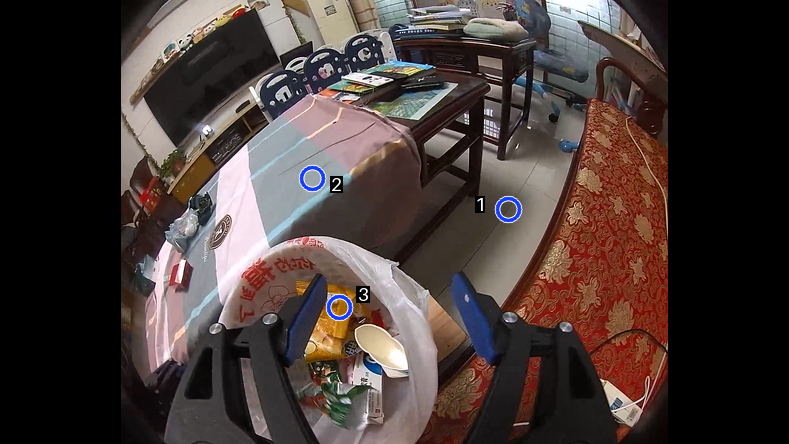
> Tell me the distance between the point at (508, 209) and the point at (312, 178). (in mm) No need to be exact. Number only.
689
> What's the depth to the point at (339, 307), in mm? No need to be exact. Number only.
255
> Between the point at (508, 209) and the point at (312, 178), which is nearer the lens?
point at (312, 178)
